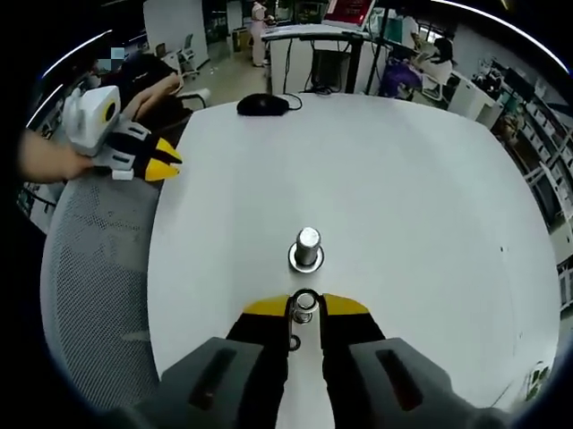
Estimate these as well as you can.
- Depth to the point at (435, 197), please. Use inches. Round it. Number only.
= 10
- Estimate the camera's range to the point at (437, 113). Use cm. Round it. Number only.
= 44
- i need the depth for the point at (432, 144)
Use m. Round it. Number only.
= 0.33
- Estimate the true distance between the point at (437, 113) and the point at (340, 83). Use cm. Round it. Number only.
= 162
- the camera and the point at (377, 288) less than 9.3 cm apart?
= No
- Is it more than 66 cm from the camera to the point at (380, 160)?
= No
